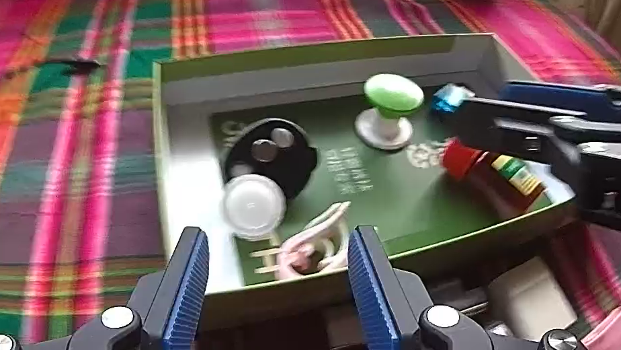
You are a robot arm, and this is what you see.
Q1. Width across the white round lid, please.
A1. 27 mm

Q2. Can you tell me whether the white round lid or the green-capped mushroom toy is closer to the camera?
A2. The white round lid

